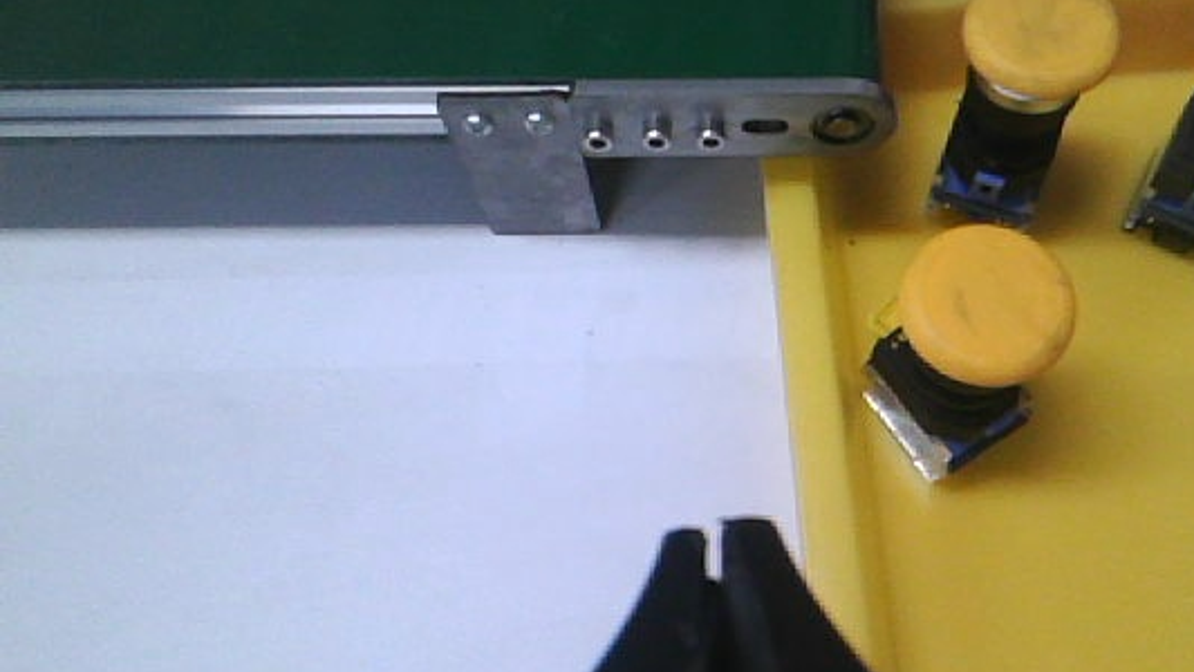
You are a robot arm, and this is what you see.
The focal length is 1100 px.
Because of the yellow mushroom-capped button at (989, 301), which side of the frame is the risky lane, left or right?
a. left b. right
b
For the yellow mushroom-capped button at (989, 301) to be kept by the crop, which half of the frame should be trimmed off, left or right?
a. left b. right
a
